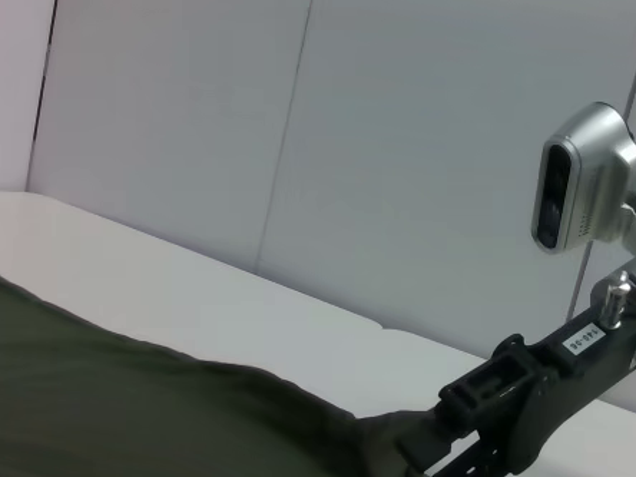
which nearer the spot at pixel (162, 441) or the spot at pixel (467, 411): spot at pixel (467, 411)
the spot at pixel (287, 15) camera range (centimeters): 103.5
depth of the spot at pixel (2, 383) (centimeters): 59.2
the spot at pixel (486, 6) camera range (centimeters): 91.5
the spot at pixel (2, 383) to the spot at pixel (287, 15) dist (centimeters): 59.6
the spot at pixel (396, 232) depth (from camera) (centimeters): 97.5
